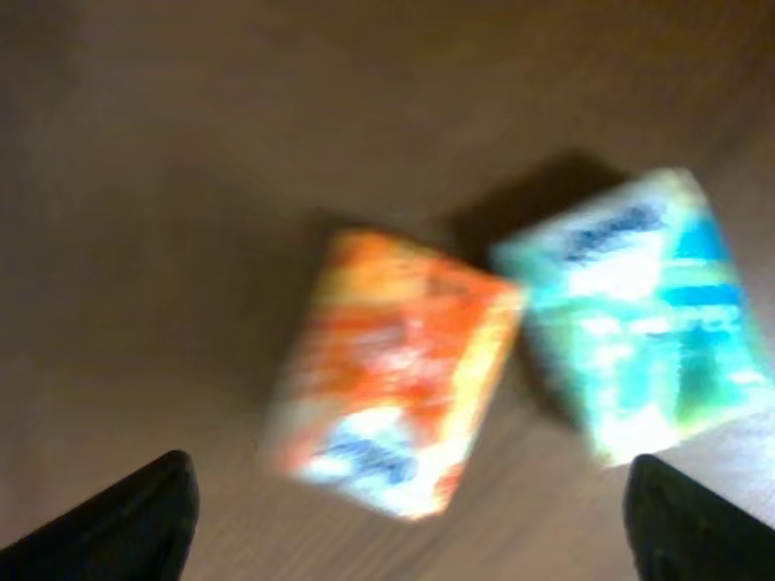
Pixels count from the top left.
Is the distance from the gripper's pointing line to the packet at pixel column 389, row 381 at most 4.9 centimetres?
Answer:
Yes.
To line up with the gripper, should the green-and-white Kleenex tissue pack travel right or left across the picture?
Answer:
Left.
